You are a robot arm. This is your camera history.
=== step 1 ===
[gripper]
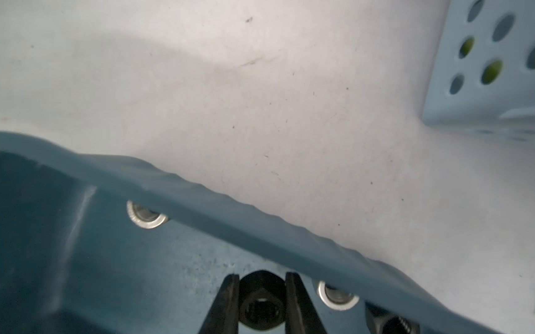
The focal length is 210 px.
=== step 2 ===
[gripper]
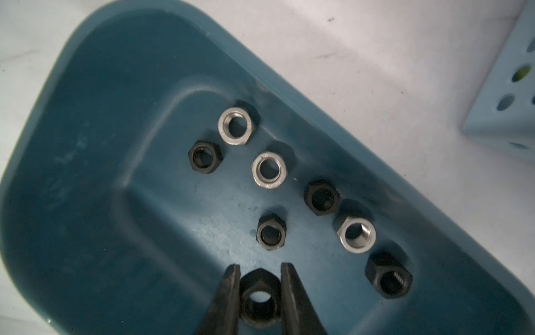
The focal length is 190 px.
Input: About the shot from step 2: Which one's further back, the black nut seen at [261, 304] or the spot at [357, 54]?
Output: spot at [357, 54]
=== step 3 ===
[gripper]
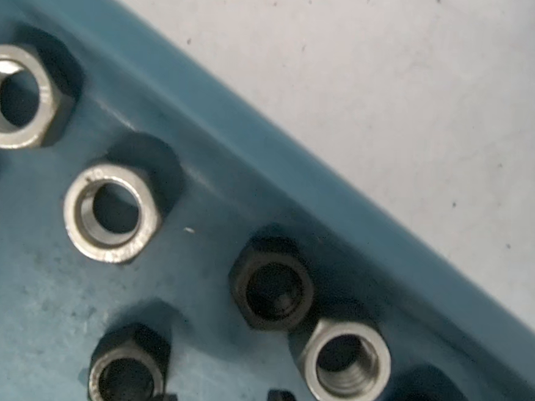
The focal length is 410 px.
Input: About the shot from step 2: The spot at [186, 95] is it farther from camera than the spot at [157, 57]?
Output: Yes.
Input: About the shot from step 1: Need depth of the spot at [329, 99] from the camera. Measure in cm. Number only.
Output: 11.8
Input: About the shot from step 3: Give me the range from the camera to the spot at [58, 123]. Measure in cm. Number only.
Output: 10.0
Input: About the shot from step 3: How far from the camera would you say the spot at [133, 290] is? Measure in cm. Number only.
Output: 11.5
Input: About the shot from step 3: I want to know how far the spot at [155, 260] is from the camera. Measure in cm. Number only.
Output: 11.4
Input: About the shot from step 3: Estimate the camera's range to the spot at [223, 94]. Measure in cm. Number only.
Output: 11.0
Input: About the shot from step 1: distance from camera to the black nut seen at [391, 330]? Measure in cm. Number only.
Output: 11.6
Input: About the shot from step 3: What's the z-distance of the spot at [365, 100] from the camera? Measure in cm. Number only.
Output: 11.5
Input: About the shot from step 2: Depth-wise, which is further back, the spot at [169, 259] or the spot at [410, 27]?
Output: spot at [169, 259]
